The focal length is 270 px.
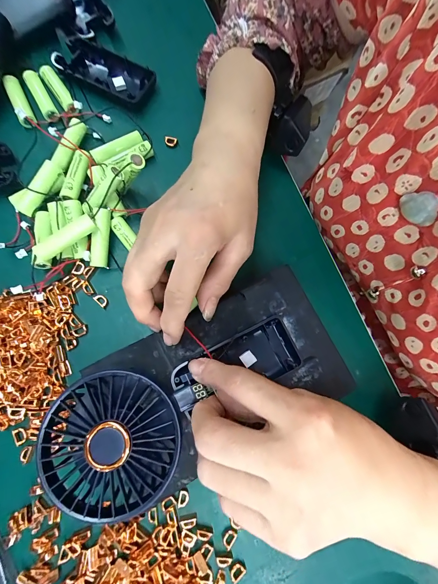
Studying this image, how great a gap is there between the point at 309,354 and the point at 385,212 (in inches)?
4.92

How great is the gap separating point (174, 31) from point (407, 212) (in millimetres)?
713

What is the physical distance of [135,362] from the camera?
0.216 meters

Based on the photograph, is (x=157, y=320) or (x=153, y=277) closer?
(x=153, y=277)

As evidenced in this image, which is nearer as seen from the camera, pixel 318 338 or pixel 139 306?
pixel 139 306

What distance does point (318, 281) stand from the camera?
269 mm

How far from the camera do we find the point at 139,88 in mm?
280

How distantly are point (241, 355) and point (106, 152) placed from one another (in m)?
0.227

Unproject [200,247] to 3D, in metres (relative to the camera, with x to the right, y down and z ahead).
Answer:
(-0.011, -0.027, 0.163)

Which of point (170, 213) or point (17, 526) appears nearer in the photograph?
point (170, 213)

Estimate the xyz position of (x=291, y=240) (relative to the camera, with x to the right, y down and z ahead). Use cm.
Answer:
(7.4, -5.3, 27.1)

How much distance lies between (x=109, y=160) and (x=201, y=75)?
0.129 m

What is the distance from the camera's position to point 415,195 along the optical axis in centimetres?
18.2

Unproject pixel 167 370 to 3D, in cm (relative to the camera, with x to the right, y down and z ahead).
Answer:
(-4.2, 6.5, 21.8)

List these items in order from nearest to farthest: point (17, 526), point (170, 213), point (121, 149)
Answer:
point (170, 213)
point (17, 526)
point (121, 149)

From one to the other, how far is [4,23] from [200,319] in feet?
1.132

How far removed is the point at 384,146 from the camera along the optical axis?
0.189 metres

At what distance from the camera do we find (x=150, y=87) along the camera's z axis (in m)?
0.273

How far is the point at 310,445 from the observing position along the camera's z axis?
12.6 cm

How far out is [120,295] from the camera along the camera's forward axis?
0.773 ft

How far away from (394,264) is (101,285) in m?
0.247

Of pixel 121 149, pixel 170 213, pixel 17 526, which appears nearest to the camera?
pixel 170 213

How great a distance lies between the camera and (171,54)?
2.075 feet
